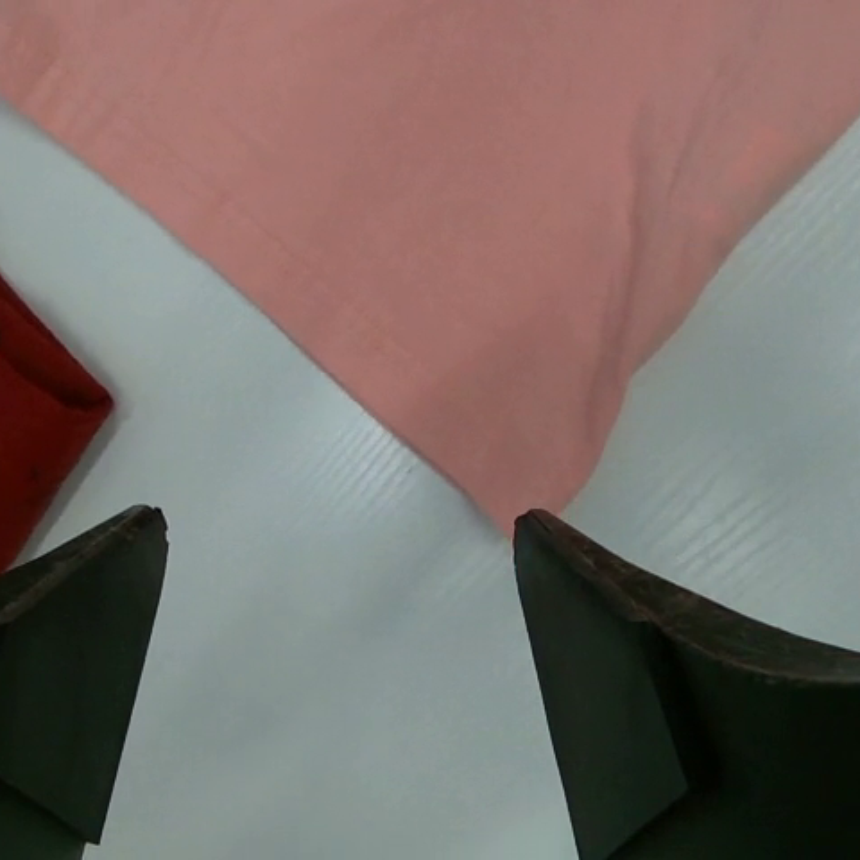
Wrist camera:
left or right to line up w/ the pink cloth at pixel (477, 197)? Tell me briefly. The pink cloth at pixel (477, 197)? right.
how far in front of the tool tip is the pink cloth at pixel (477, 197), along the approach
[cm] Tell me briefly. Looks like 13.1cm.
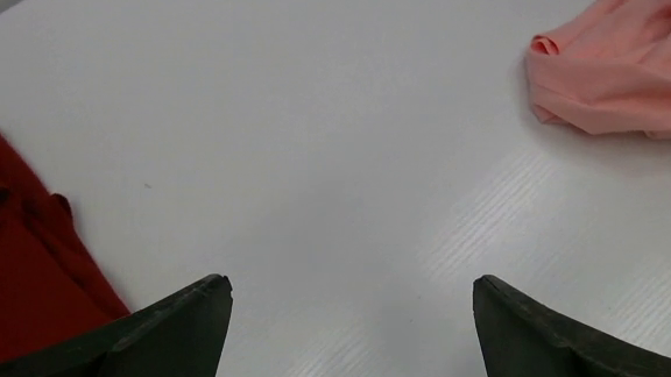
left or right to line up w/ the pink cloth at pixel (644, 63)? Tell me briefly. The pink cloth at pixel (644, 63)? right.
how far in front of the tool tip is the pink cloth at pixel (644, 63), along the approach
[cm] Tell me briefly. Looks like 23.0cm.
